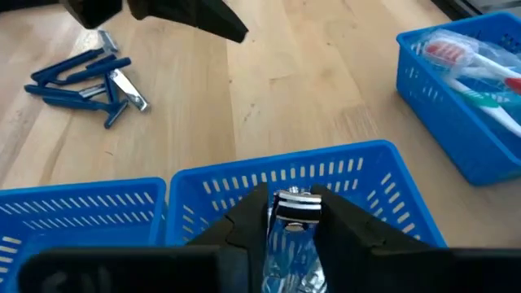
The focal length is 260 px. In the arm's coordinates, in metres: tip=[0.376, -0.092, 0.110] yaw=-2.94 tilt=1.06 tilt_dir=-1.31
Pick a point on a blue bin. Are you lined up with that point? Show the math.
Blue bin: pixel (482, 146)
Spot straight below the gripper: (290, 268)
Offset right in the image ≈ 0.141 m
Offset up in the image ≈ 0.064 m
Image right, in the arm's axes = (cos(yaw), sin(yaw)) = (cos(-2.94), sin(-2.94)) = (-0.980, -0.200)
Image up, in the arm's axes = (-sin(yaw), cos(yaw)) = (0.200, -0.980)
Move = offset right · image right + offset up · image up = 0.141 · (-0.980, -0.200) + 0.064 · (0.200, -0.980) = (-0.125, -0.091) m
New position = tip + move = (0.376, -0.092) + (-0.125, -0.091) = (0.251, -0.183) m
Length of the move = √((-0.125)² + (-0.091)²) = 0.155 m
Lined up (within 0.02 m)? 0.155 ≥ 0.02, so no
